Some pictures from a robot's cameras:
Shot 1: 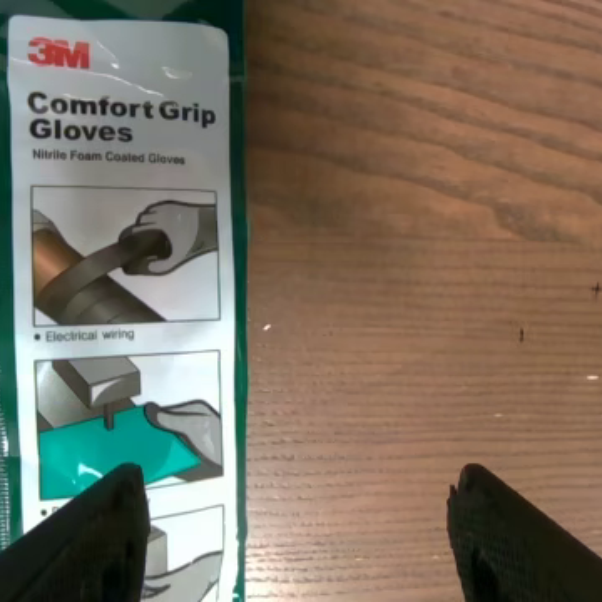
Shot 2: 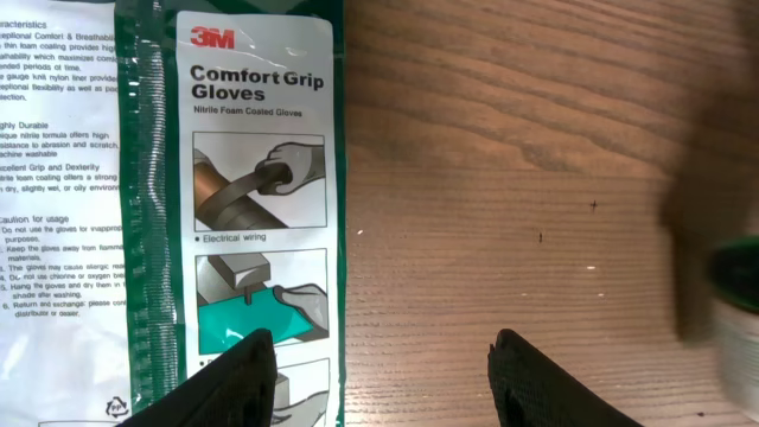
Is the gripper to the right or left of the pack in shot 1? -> right
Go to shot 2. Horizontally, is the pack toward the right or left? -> left
